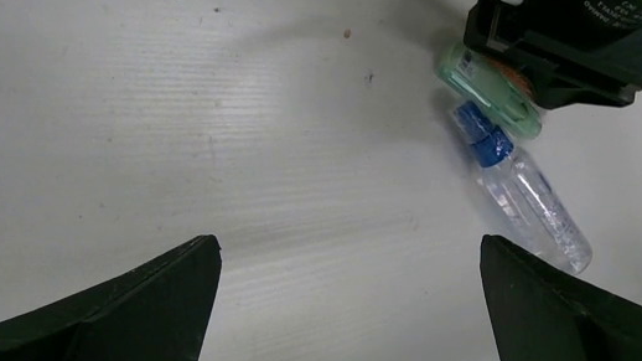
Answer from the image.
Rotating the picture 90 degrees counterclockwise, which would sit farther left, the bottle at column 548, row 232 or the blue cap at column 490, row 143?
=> The blue cap
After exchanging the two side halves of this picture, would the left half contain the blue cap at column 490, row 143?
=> Yes
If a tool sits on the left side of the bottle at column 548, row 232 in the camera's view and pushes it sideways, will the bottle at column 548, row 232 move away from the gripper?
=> Yes
